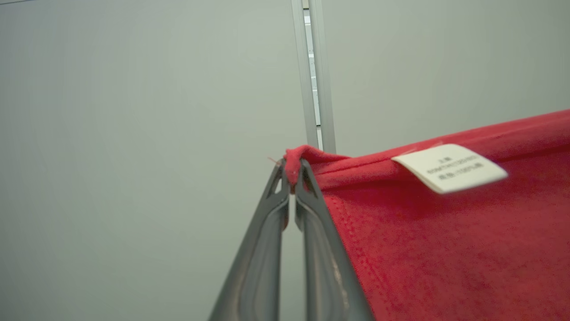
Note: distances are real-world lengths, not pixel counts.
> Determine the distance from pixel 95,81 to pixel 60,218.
Around 37.6cm
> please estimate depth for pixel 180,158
Around 56.3cm
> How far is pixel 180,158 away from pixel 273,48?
Around 37.2cm
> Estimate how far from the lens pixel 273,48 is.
Around 55.0cm
